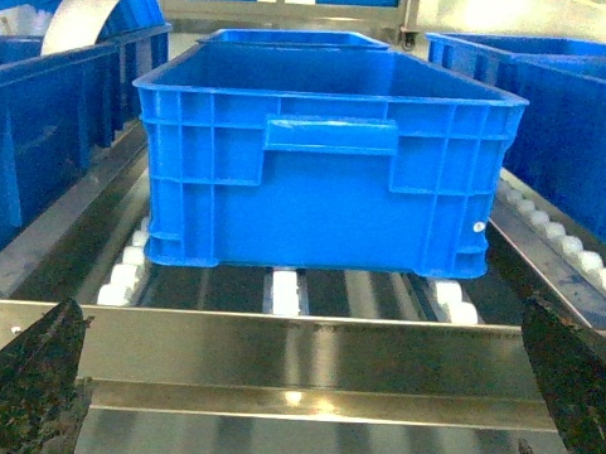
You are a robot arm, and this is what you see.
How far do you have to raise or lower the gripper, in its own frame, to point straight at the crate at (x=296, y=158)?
10.8 centimetres down
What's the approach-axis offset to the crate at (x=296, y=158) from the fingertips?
around 29.3 centimetres
